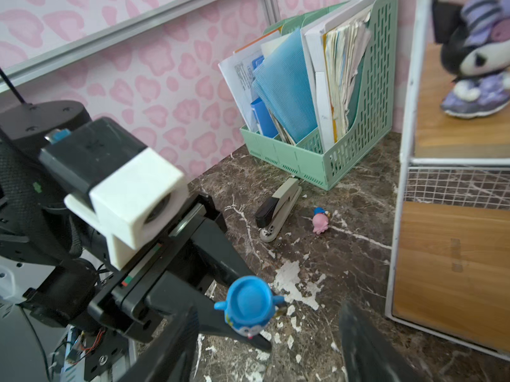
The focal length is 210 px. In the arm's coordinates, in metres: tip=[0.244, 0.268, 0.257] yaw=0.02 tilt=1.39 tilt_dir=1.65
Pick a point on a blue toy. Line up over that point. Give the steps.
Blue toy: pixel (250, 306)
Spot straight below the gripper: below the picture
Offset right in the picture: about -0.014 m
Offset up in the picture: about 0.009 m
Picture right, in the arm's axes = (cos(yaw), sin(yaw)) = (cos(0.02), sin(0.02)) = (1.000, 0.020)
Picture up, in the arm's axes = (-sin(yaw), cos(yaw)) = (-0.020, 1.000)
Move = offset right * picture right + offset up * picture up = -0.014 * (1.000, 0.020) + 0.009 * (-0.020, 1.000) = (-0.014, 0.009) m
Target = tip + move = (0.244, 0.268) + (-0.014, 0.009) = (0.230, 0.277) m
Length of the move = sqrt((-0.014)^2 + 0.009^2) = 0.017 m
Already lined up (within 0.02 m)? 0.017 < 0.02, so yes
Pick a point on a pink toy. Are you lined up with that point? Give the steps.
Pink toy: pixel (320, 222)
Spot straight below the gripper: below the picture
Offset right in the picture: about 0.036 m
Offset up in the picture: about 0.239 m
Picture right, in the arm's axes = (cos(yaw), sin(yaw)) = (cos(0.02), sin(0.02)) = (1.000, 0.020)
Picture up, in the arm's axes = (-sin(yaw), cos(yaw)) = (-0.020, 1.000)
Move = offset right * picture right + offset up * picture up = 0.036 * (1.000, 0.020) + 0.239 * (-0.020, 1.000) = (0.031, 0.240) m
Target = tip + move = (0.244, 0.268) + (0.031, 0.240) = (0.275, 0.508) m
Length of the move = sqrt(0.031^2 + 0.240^2) = 0.242 m
Lined up (within 0.02 m)? 0.242 >= 0.02, so no
